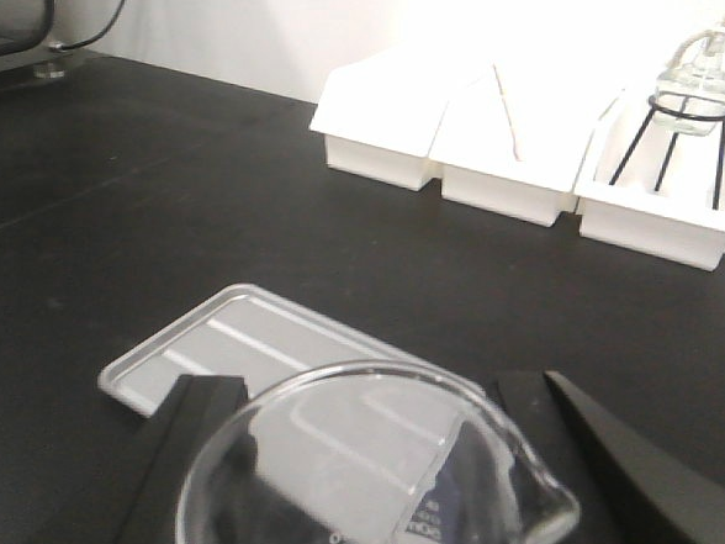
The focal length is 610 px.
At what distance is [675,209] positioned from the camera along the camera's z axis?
0.566 meters

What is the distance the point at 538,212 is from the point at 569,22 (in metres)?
0.271

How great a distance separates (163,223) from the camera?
0.625m

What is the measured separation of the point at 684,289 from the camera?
0.566 metres

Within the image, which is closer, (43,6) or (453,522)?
(453,522)

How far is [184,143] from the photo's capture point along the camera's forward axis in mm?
816

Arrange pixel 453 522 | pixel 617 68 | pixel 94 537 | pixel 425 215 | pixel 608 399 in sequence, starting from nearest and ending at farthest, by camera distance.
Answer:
pixel 94 537 → pixel 453 522 → pixel 608 399 → pixel 425 215 → pixel 617 68

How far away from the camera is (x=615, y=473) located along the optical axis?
8.5 centimetres

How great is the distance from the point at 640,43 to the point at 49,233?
68.6 cm

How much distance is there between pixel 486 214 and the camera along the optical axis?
671 millimetres

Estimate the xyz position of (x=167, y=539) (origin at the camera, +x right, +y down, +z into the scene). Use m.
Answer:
(-0.024, 0.033, 0.076)

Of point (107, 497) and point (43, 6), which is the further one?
point (43, 6)

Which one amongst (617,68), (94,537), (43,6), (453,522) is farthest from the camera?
(43,6)

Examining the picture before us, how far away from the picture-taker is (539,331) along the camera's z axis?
1.637 ft

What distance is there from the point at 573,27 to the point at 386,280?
0.439 meters

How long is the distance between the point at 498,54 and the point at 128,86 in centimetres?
60.6

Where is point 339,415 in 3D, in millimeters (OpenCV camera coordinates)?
(-4, 25, 109)

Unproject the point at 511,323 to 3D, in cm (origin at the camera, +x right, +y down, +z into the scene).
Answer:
(12.3, 4.3, 50.7)

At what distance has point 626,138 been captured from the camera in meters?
0.680

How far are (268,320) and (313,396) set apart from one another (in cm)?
38.5

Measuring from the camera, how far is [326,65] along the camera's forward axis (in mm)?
951

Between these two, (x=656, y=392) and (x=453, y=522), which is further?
(x=656, y=392)

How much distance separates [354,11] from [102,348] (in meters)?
0.638
